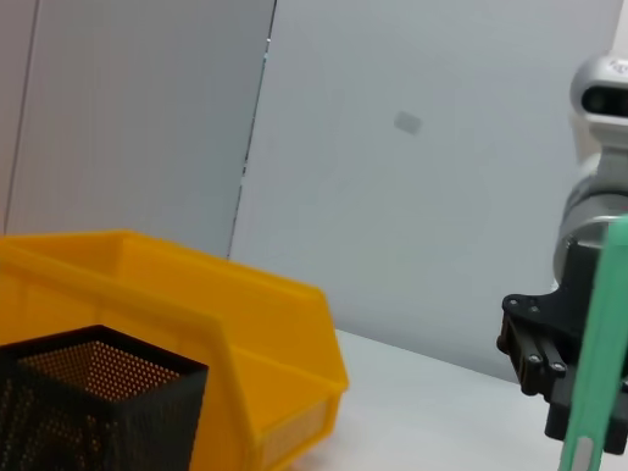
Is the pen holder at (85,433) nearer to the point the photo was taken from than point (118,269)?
Yep.
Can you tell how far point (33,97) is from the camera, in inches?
~23 in.
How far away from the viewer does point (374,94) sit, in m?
~0.92 m.
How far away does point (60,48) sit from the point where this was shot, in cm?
~61 cm.
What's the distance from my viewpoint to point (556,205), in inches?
~34 in.
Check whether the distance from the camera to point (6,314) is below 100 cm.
Yep.
